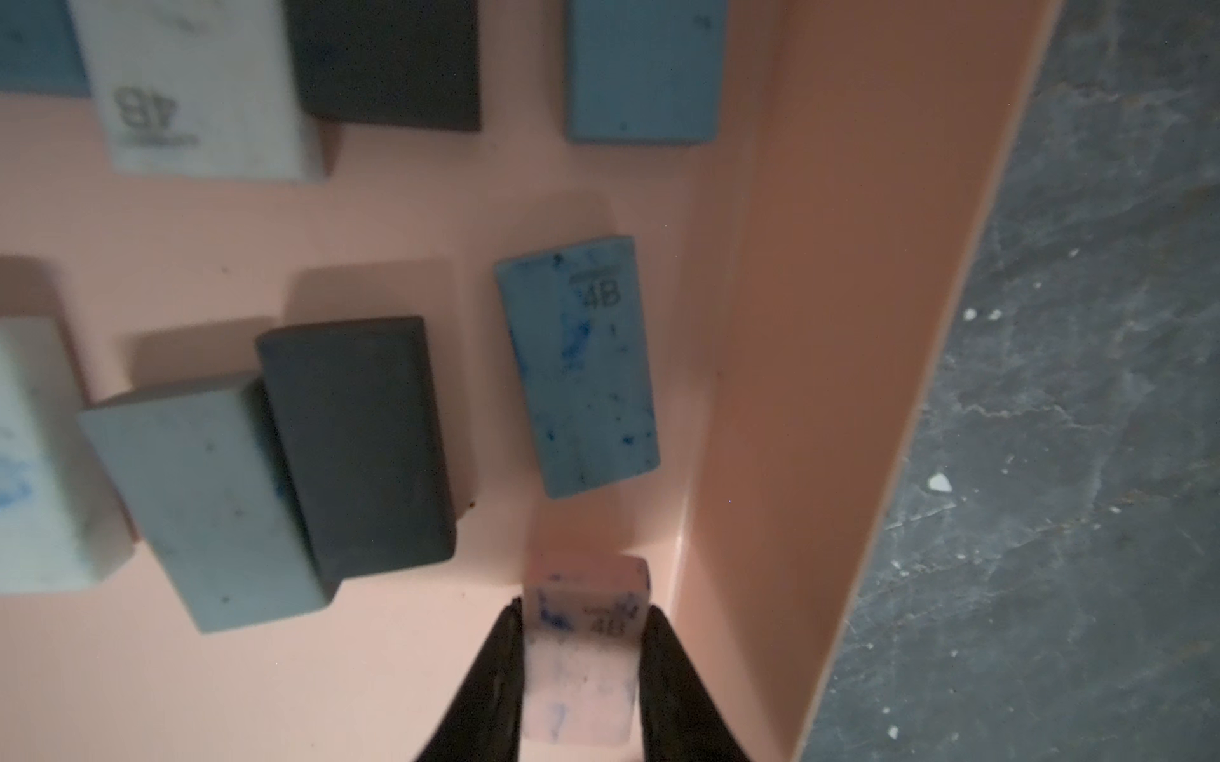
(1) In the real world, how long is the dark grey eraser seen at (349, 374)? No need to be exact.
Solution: 5 centimetres.
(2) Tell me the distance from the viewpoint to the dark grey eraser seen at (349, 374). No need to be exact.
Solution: 7 centimetres.
